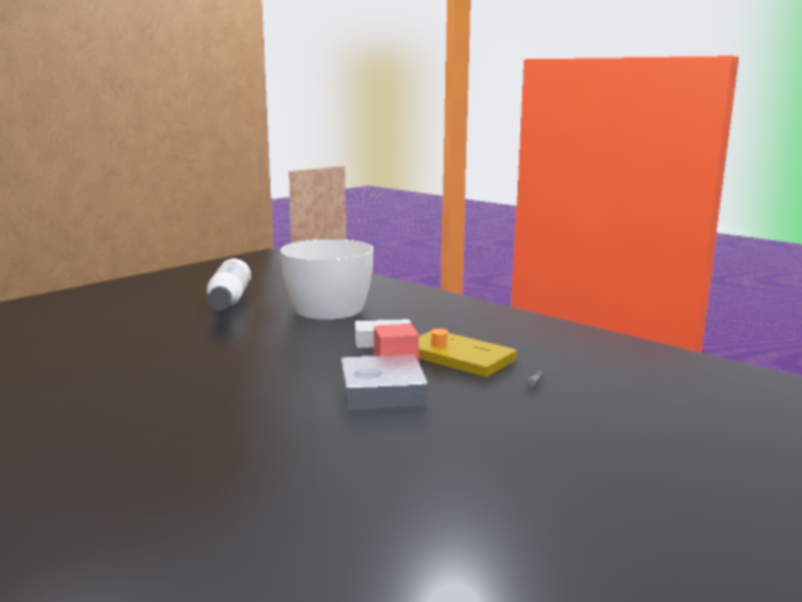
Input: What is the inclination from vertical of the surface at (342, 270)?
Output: 3 degrees.
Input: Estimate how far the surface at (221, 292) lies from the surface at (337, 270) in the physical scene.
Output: 16 centimeters.
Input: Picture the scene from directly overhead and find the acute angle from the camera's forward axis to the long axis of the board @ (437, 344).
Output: 53 degrees.
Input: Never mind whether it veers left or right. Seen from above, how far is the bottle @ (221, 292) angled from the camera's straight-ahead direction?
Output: 3 degrees.
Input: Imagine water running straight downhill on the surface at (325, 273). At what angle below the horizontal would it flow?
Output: 86 degrees.
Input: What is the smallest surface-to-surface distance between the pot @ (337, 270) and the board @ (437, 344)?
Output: 13 centimeters.
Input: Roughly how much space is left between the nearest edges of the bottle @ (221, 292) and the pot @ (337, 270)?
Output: 6 centimeters.
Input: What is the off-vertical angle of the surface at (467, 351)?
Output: 89 degrees.
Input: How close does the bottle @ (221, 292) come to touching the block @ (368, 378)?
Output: 26 centimeters.
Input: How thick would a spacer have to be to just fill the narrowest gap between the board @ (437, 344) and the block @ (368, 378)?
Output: 4 centimeters.
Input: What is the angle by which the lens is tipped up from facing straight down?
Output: 73 degrees.
